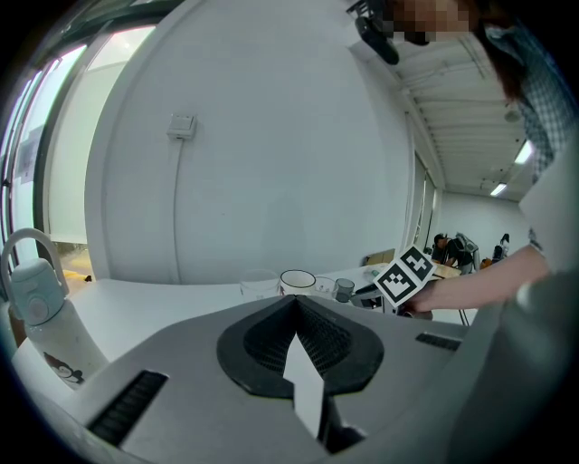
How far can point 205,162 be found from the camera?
384mm

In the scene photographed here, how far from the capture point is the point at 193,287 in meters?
0.331

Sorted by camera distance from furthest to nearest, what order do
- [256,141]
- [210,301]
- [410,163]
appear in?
[410,163] > [256,141] > [210,301]

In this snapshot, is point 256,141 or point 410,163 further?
point 410,163

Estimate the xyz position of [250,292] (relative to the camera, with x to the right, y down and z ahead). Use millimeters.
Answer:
(-74, 108, 222)

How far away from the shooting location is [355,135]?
670mm

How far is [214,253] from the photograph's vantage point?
447mm

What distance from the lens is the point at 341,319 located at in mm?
68

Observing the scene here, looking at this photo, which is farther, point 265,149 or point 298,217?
point 298,217

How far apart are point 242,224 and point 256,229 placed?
0.055 meters

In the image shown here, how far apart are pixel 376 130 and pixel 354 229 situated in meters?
0.771

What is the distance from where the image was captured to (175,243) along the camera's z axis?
1.242 ft

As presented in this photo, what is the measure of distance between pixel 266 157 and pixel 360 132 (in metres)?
0.658

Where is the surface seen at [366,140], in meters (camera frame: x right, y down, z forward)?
(0.488, -0.593, 0.729)

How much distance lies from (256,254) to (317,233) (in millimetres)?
299

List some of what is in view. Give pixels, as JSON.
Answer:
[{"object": "bottle", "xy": [35, 308]}]

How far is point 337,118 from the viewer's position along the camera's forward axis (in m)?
0.591

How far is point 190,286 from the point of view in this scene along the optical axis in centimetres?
33.2
